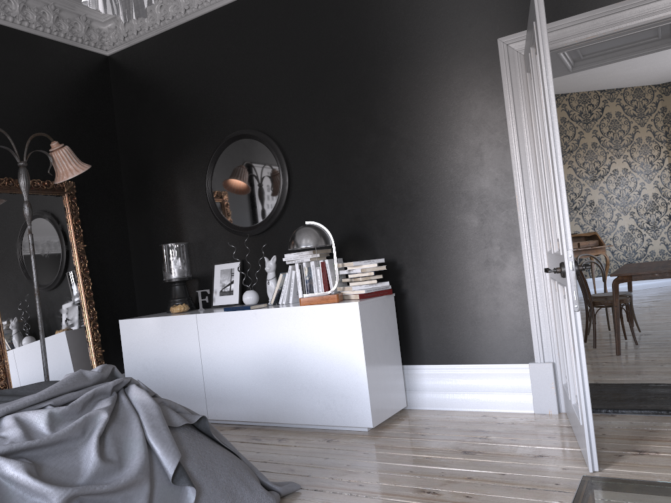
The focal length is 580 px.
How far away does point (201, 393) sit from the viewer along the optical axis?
4.61 m

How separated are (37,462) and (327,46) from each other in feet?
11.9

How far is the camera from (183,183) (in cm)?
548

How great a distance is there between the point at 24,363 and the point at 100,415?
2791mm

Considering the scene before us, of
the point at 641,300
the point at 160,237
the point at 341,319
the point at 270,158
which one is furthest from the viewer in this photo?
the point at 641,300

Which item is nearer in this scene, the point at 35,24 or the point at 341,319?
the point at 341,319

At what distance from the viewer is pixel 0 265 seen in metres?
4.69

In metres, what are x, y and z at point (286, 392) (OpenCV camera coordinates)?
(-0.35, 0.93, 4.18)

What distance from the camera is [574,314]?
110 inches

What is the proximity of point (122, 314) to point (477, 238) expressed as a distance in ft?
11.8

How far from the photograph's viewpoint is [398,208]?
437cm

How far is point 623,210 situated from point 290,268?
8997mm

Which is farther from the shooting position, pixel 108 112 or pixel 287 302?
pixel 108 112

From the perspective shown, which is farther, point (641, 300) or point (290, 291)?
point (641, 300)

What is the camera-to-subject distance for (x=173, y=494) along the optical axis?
94.0 inches

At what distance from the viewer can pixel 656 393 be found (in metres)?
3.91

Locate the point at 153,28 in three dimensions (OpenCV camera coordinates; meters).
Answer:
(-1.74, -2.23, 5.53)

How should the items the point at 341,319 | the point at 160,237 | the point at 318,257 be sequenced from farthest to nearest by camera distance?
the point at 160,237
the point at 318,257
the point at 341,319

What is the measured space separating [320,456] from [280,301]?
139 centimetres

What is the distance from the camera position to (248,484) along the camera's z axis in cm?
269

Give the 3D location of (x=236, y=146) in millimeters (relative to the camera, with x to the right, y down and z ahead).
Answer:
(-864, -1023, 5089)

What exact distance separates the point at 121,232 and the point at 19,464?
4.08 meters

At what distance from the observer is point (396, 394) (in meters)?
4.19
